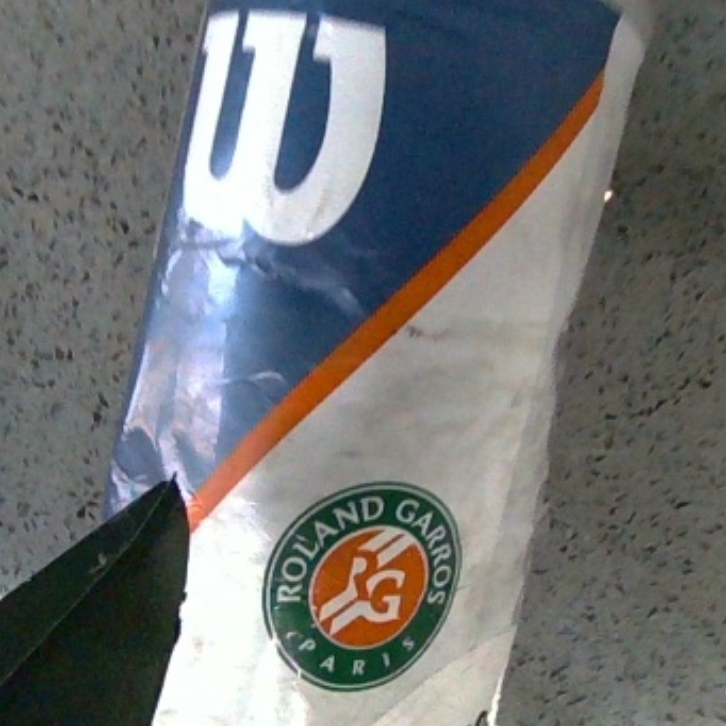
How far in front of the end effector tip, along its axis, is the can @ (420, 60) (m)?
~0.037 meters.
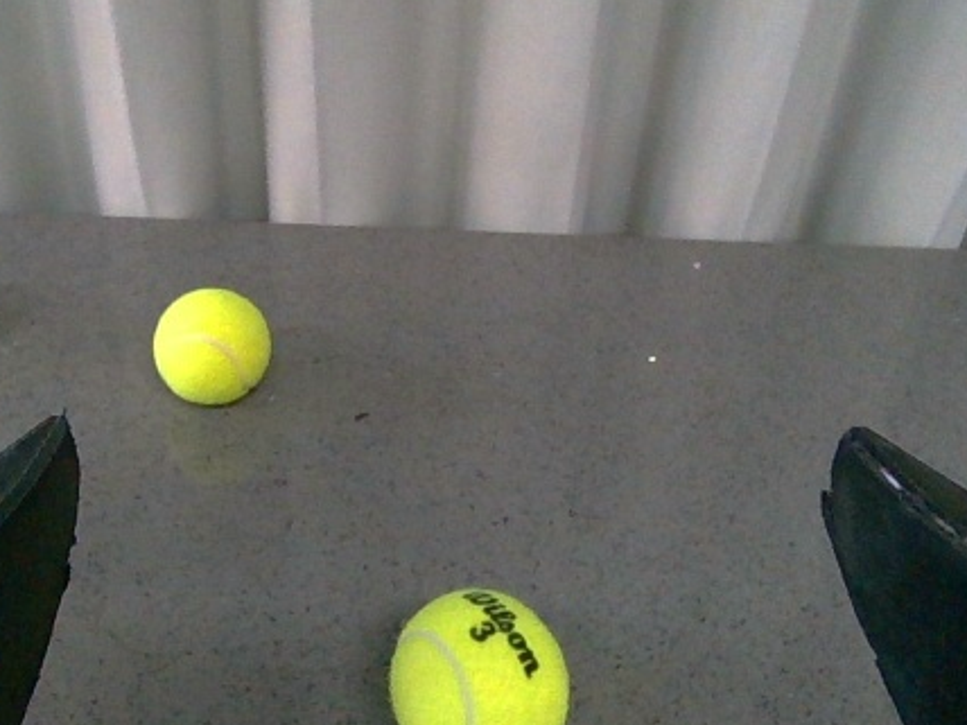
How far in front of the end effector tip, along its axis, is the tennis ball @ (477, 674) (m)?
~0.121 meters.
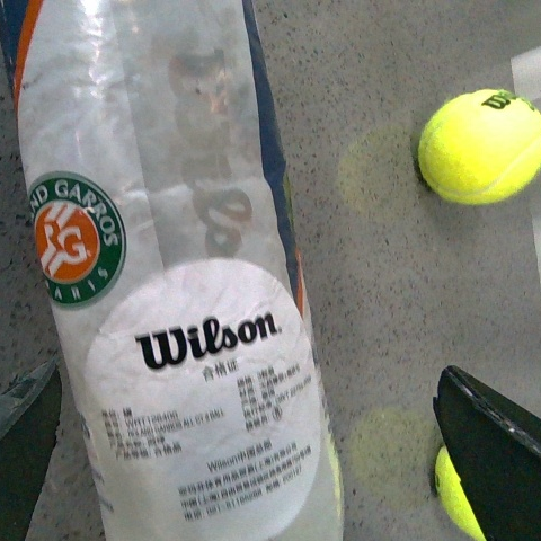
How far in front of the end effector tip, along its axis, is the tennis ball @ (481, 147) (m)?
~0.172 meters.
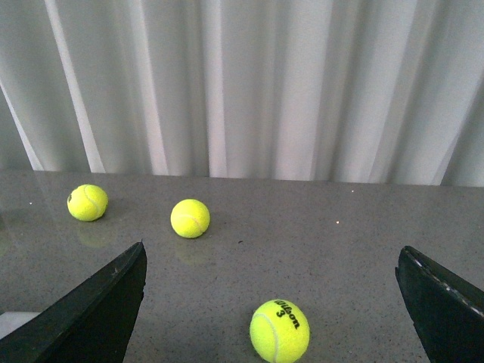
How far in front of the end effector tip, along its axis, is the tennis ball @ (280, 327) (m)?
~0.124 meters.
